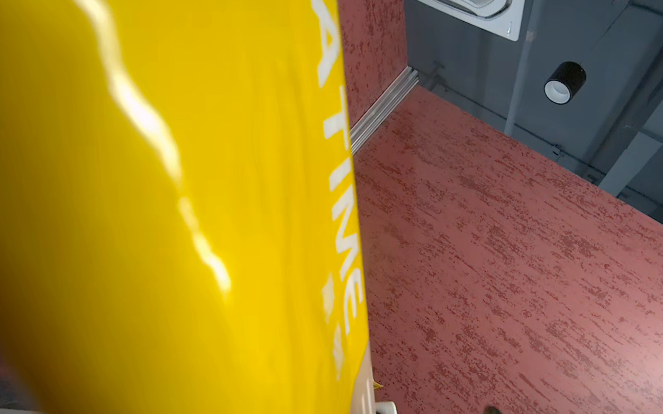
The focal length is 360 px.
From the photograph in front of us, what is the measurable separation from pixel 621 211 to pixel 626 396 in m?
0.34

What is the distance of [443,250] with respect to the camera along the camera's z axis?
29.76 inches

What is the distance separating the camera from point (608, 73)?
255.6cm

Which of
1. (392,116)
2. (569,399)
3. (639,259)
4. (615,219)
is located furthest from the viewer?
(392,116)

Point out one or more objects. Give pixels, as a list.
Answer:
- yellow film (145, 239)

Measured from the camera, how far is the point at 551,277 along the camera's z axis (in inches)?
26.31

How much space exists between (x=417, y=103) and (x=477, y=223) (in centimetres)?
34.9

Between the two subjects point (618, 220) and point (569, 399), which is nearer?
point (569, 399)

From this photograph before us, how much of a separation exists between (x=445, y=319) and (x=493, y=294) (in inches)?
4.32

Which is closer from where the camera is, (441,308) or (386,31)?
(441,308)

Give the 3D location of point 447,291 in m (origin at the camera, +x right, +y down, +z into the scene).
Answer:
(0.246, 0.167, 0.718)

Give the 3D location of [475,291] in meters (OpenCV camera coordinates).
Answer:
(0.301, 0.163, 0.703)

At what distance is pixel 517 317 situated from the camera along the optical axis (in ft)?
2.16

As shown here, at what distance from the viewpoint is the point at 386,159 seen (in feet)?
2.92

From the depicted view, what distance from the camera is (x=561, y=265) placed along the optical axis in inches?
26.47

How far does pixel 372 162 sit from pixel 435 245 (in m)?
0.26

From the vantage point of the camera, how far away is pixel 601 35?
95.05 inches

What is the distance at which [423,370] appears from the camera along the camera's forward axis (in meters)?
0.67
